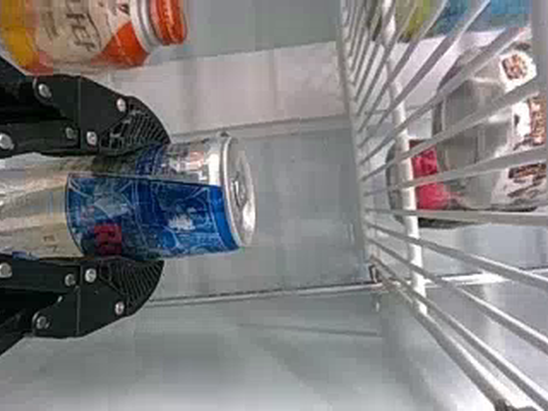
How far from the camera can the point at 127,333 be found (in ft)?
1.061

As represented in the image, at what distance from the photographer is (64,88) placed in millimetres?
123

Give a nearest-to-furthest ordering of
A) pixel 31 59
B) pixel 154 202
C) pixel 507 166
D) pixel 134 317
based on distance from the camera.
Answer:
pixel 507 166 → pixel 154 202 → pixel 31 59 → pixel 134 317

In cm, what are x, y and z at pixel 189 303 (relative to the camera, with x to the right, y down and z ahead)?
(-9.1, 10.7, 40.6)

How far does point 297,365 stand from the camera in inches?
8.60

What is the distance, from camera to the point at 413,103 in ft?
1.313

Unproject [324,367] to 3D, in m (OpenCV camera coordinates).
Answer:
(0.029, 0.092, 0.211)

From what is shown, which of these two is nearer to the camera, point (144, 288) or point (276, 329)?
point (144, 288)

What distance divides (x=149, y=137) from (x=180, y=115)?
0.276 metres

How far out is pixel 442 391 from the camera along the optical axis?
168 mm

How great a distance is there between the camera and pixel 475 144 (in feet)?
0.463

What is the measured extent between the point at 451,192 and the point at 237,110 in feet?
0.985

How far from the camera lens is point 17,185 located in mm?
169

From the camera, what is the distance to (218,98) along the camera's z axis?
1.402 feet

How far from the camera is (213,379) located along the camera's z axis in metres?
0.212

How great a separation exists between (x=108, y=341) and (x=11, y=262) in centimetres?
23.3

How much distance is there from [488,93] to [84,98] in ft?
0.471

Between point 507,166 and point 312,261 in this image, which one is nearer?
point 507,166

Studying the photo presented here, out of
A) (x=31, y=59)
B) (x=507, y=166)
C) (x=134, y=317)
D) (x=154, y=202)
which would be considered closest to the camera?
(x=507, y=166)

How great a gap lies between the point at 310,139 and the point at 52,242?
0.307 m

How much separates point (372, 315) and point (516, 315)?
100mm

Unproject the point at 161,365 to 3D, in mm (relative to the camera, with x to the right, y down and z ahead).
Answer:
(-72, 103, 241)

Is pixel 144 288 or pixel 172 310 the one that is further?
pixel 172 310
